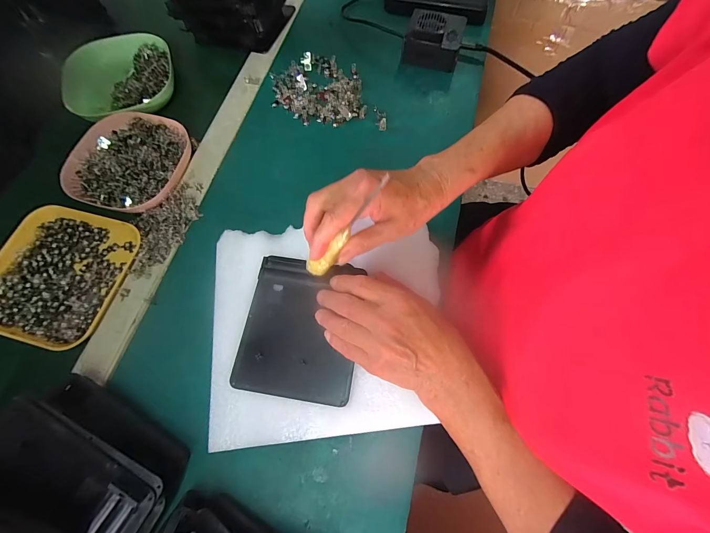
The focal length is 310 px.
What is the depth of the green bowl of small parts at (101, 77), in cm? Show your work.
Endpoints: (60, 79), (174, 80)
Real size: about 16.2 cm
Size in pixels = sqrt((174 - 60)^2 + (80 - 79)^2) = 114 px
Distance from the camera = focal length * real size / size in pixels = 310 * 16.2 / 114 = 44.1 cm
